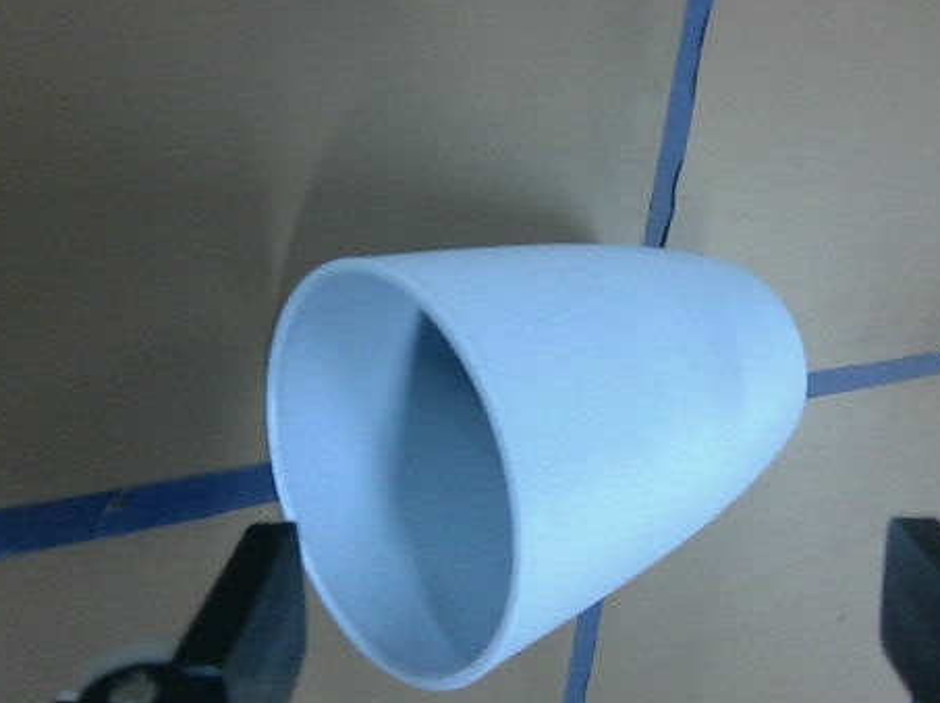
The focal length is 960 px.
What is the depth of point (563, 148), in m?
0.242
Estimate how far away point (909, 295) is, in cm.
36.3
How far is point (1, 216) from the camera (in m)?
0.165
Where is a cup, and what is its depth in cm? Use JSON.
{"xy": [507, 424], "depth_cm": 14.9}
